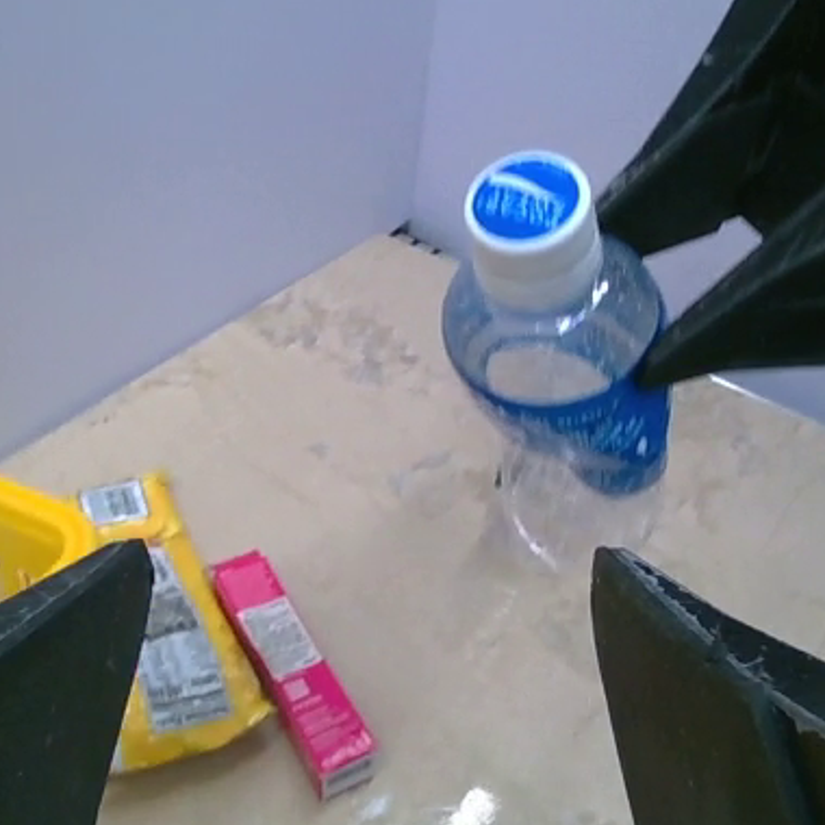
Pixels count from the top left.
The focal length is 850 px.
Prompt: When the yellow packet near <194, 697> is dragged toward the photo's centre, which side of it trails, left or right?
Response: left

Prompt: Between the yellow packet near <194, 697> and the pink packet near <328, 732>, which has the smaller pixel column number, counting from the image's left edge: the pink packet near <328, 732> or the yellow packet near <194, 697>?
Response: the yellow packet

